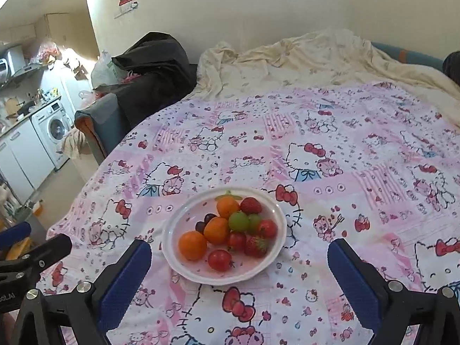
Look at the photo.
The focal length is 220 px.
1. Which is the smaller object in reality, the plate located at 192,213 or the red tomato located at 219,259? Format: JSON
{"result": "red tomato"}
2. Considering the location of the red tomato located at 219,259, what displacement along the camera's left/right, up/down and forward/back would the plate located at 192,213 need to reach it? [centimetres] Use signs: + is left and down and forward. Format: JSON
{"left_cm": -5.8, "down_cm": 5.1, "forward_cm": -9.6}
